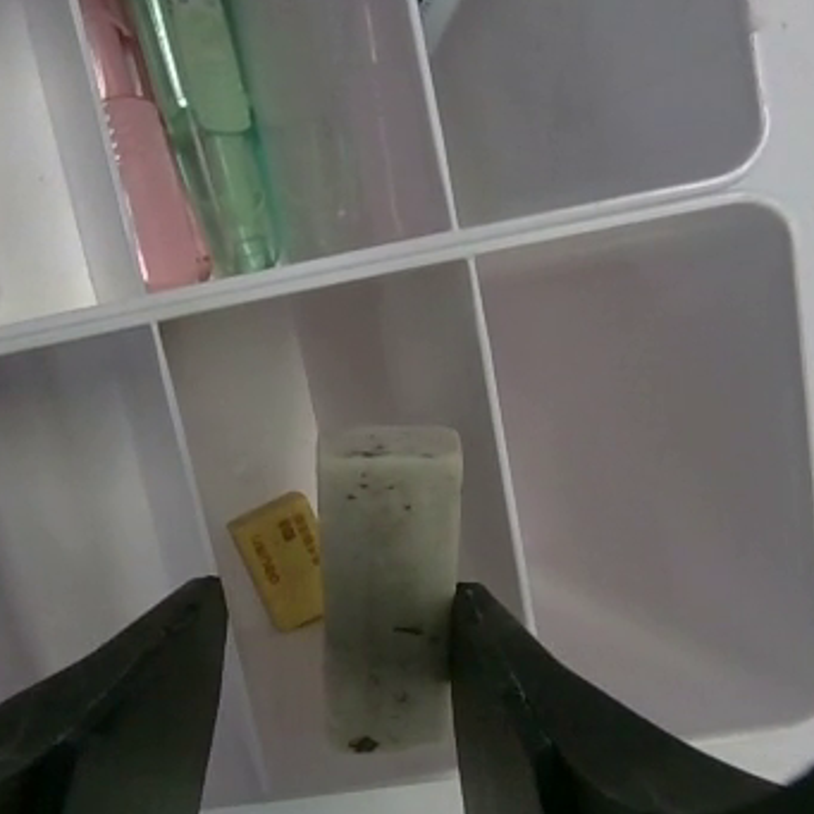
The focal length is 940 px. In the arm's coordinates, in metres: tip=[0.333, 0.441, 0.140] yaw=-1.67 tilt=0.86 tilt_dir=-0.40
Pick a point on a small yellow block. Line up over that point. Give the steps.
Small yellow block: at (278, 535)
Going straight down, the gripper lands at: (332, 602)
Error right in the image ≈ 0.015 m, after correcting for the viewing angle (in raw pixels, the point is left of the landing spot)
Error up in the image ≈ -0.001 m
Image right, in the arm's axes = (cos(yaw), sin(yaw)) = (cos(-1.67), sin(-1.67)) = (-0.099, -0.995)
Image up, in the arm's axes = (-sin(yaw), cos(yaw)) = (0.995, -0.099)
Move = error right * image right + error up * image up = 0.015 * (-0.099, -0.995) + (-0.001) * (0.995, -0.099) = (-0.002, -0.015) m
Target = tip + move = (0.333, 0.441) + (-0.002, -0.015) = (0.331, 0.426) m
Distance to move = sqrt((-0.002)^2 + (-0.015)^2) = 0.015 m
Lined up to begin with (within 0.02 m)? 0.015 < 0.02, so yes
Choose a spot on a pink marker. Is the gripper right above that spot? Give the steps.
Pink marker: at (170, 244)
Going straight down, the gripper lands at: (332, 602)
Error right in the image ≈ -0.013 m
Error up in the image ≈ 0.073 m
Image right, in the arm's axes = (cos(yaw), sin(yaw)) = (cos(-1.67), sin(-1.67)) = (-0.099, -0.995)
Image up, in the arm's axes = (-sin(yaw), cos(yaw)) = (0.995, -0.099)
Move = error right * image right + error up * image up = -0.013 * (-0.099, -0.995) + 0.073 * (0.995, -0.099) = (0.074, 0.006) m
Target = tip + move = (0.333, 0.441) + (0.074, 0.006) = (0.407, 0.447) m
Distance to move = sqrt(0.074^2 + 0.006^2) = 0.074 m
Lined up (within 0.02 m)? 0.074 >= 0.02, so no
